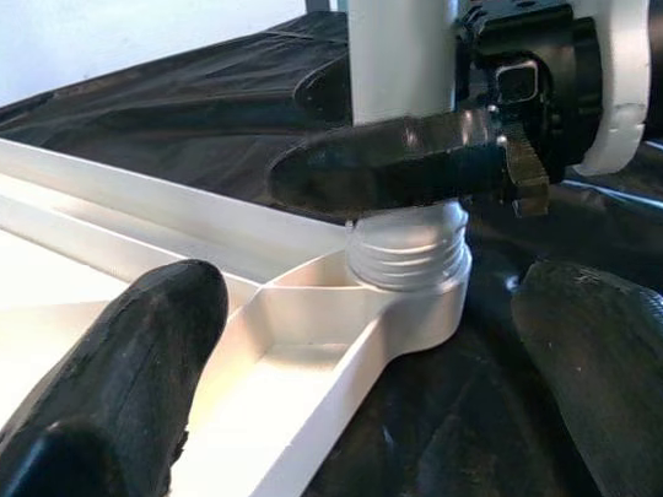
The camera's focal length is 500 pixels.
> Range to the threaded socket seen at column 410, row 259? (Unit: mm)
192
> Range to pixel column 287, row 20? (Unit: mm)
856
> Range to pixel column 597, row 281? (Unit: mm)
77
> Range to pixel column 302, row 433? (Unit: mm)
159
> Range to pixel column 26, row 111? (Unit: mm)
544
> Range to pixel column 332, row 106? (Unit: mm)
194
